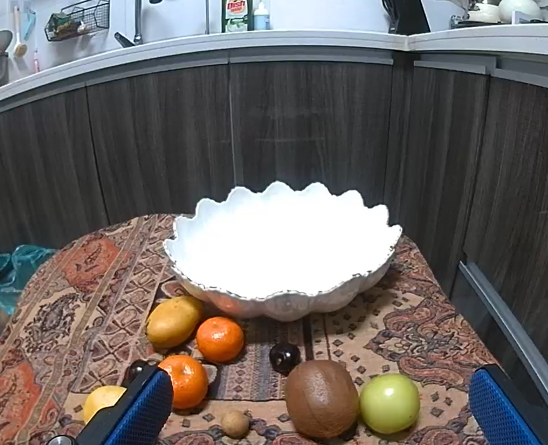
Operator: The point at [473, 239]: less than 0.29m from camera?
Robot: No.
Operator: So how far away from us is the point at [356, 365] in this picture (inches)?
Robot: 12.2in.
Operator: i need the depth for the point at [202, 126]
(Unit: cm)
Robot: 88.3cm.
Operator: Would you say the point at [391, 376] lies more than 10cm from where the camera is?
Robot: Yes.
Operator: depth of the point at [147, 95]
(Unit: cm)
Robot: 84.8cm.
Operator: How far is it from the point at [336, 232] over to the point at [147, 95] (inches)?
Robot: 25.1in.
